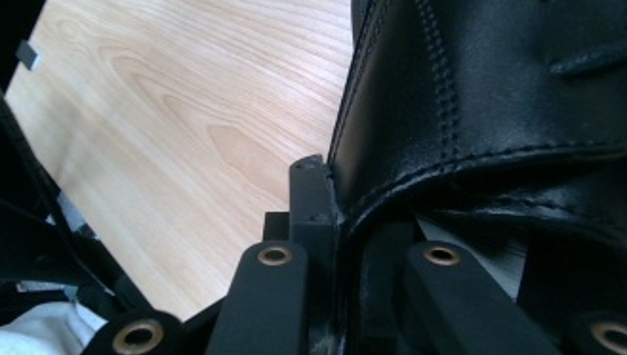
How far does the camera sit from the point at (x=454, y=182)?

0.086 m

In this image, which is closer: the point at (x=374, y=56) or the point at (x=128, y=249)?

The point at (x=374, y=56)

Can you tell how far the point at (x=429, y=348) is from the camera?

0.067 m

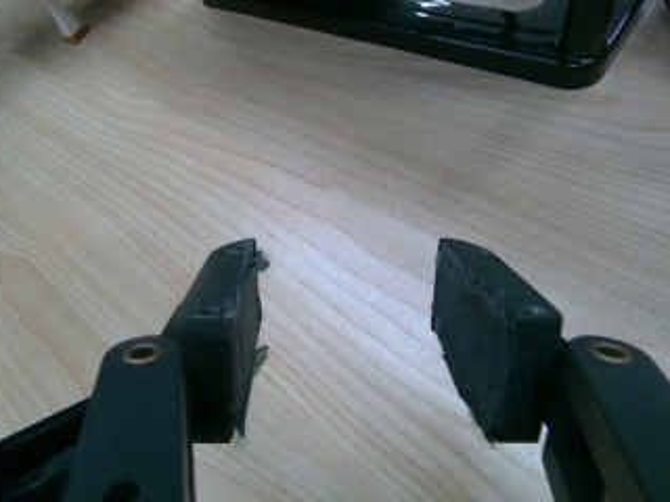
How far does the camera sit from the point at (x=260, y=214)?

0.217 m

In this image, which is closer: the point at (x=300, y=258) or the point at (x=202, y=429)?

The point at (x=202, y=429)

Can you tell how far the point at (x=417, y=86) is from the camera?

0.231 m

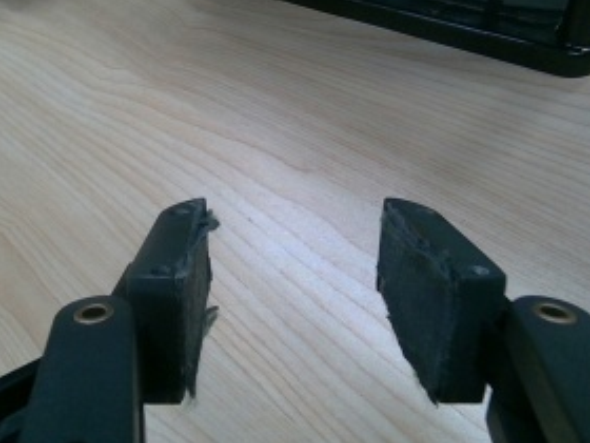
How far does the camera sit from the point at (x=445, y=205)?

0.187 m

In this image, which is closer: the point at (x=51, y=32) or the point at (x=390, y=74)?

The point at (x=390, y=74)

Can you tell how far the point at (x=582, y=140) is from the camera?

0.186 m

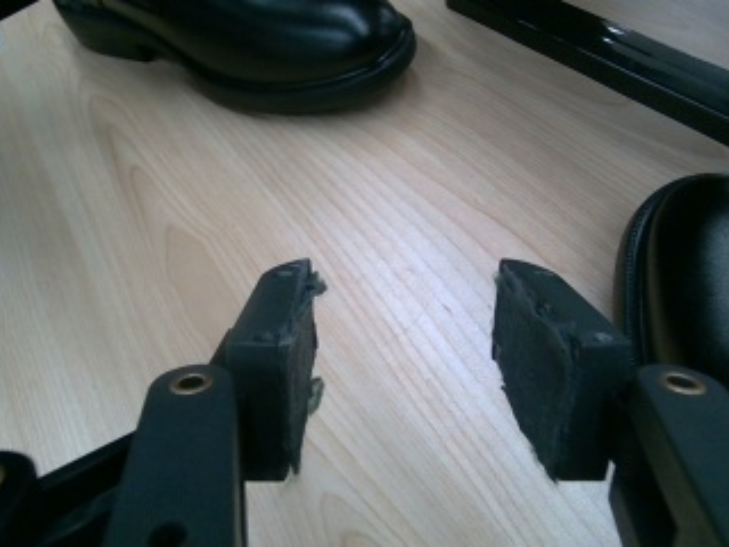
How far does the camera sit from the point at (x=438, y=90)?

0.274 m

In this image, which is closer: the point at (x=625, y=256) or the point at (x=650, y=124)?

The point at (x=625, y=256)

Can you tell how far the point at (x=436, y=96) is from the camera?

0.272 m

